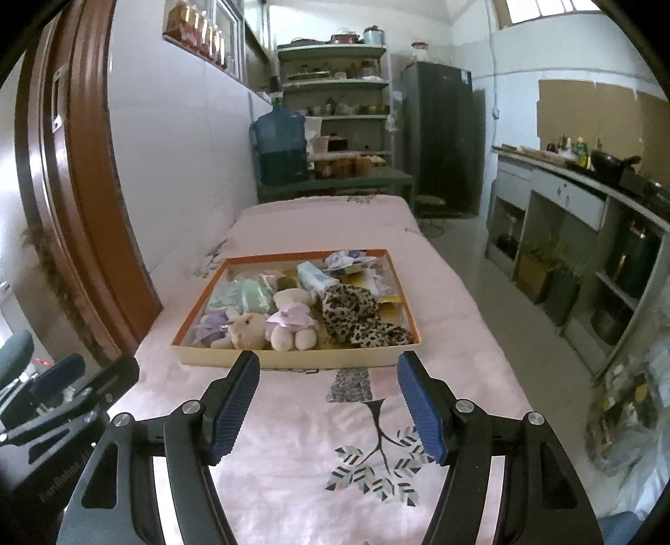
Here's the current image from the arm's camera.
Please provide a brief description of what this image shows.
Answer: A gripper faces a cloth-covered table bearing a shallow box of plush toys and other small items, with kitchen shelves, a dark refrigerator and a counter in the background.
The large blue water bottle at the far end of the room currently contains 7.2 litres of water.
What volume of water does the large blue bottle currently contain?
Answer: 7.2 litres
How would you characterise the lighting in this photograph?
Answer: Bright and mostly even
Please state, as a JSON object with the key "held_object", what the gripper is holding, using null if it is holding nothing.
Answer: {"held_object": null}
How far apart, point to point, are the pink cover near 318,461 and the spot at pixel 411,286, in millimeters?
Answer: 303
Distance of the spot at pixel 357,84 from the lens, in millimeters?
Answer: 1795
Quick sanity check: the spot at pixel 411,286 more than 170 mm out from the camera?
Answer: Yes.
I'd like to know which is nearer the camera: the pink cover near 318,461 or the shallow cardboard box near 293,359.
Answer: pink cover
